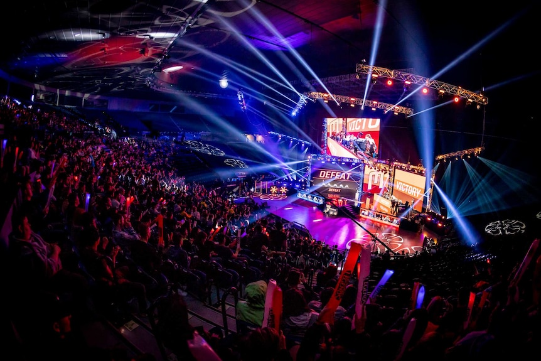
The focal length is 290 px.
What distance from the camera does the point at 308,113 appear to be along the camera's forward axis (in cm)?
2472

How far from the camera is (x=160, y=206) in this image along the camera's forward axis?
925cm

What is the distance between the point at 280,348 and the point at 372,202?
1931cm

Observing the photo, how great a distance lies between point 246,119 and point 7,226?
31919mm

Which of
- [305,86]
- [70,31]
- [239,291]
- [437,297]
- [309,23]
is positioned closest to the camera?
[437,297]

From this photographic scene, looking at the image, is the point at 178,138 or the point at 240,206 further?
the point at 178,138

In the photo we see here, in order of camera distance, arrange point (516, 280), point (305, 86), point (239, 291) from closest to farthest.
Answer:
point (516, 280) → point (239, 291) → point (305, 86)

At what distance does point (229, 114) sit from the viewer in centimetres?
3472

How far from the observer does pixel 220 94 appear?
1192 inches

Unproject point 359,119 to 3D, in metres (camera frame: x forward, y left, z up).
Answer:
(20.38, -6.16, 4.22)

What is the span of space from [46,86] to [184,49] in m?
16.7

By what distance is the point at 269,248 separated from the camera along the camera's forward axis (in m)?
7.22

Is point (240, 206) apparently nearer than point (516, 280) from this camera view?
No

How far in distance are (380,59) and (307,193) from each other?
1086 cm

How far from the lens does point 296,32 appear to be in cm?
1412

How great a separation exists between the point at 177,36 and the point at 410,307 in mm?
10499

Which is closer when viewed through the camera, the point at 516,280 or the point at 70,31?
the point at 516,280

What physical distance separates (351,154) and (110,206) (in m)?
17.7

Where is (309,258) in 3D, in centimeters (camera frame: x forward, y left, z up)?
(935, -123, -248)

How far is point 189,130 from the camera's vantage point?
3362cm

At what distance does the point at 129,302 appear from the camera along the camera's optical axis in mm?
3568

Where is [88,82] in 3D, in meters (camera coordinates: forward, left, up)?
(19.02, 11.76, 6.34)

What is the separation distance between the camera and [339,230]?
16688 mm
